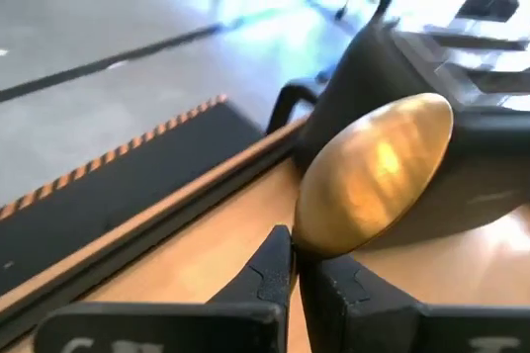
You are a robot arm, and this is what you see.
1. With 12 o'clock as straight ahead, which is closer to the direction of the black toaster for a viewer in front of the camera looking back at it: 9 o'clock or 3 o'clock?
9 o'clock
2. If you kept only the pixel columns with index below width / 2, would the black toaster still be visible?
no
